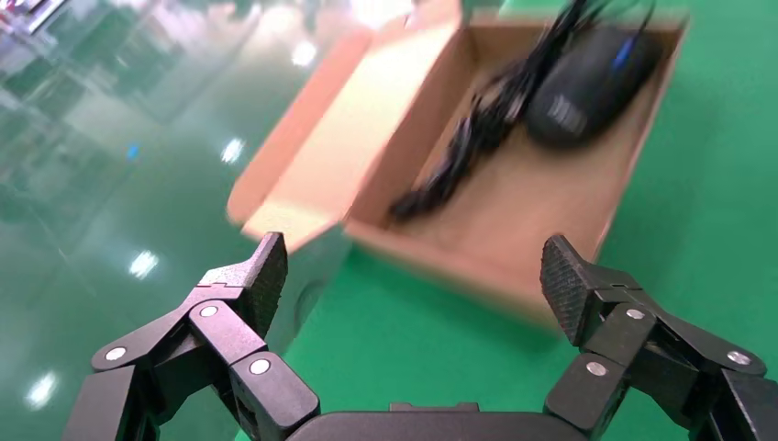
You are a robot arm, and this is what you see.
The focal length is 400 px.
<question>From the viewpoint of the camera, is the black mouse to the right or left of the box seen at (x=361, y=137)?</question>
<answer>Right</answer>
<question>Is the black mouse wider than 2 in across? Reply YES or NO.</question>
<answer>YES</answer>
